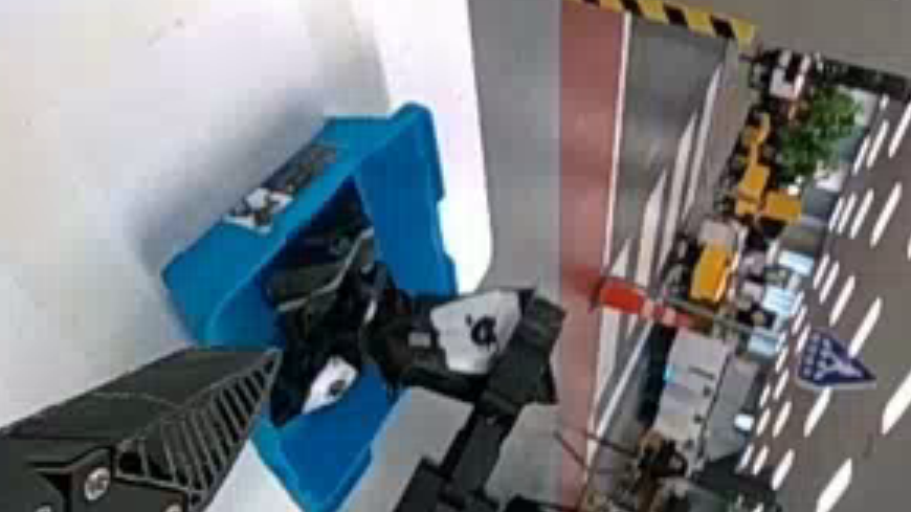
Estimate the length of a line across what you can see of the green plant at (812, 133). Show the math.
Actual size ≈ 78.9 cm
Opposite edges: (798, 122), (836, 154)
Apparent size = √((836 − 798)² + (154 − 122)²) = 50 px
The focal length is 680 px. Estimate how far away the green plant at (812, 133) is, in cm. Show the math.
Distance from the camera = focal length × actual size ÷ apparent size = 680 × 78.9 ÷ 50 = 1073.0 cm
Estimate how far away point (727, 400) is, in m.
8.851
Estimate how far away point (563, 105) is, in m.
3.302
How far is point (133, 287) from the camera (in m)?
0.420
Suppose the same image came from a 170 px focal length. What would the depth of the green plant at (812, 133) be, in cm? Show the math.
Distance from the camera = focal length × actual size ÷ apparent size = 170 × 78.9 ÷ 50 = 268.3 cm
